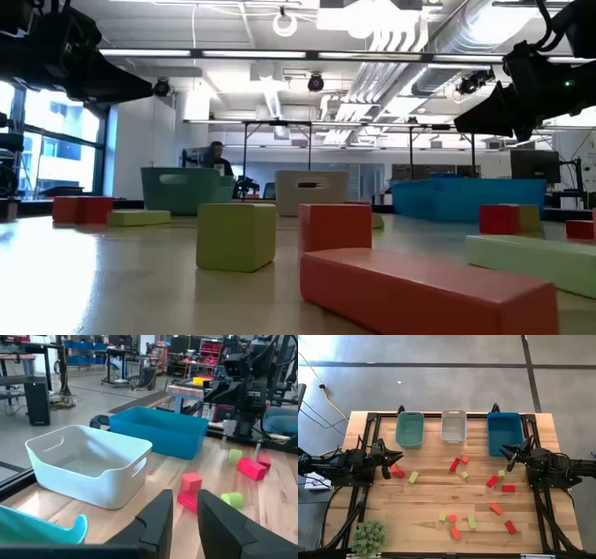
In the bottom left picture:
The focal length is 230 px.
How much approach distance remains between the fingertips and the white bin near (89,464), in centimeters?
Roughly 36.2 cm.

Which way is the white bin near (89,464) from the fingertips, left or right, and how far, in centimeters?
Left 18.3 cm.

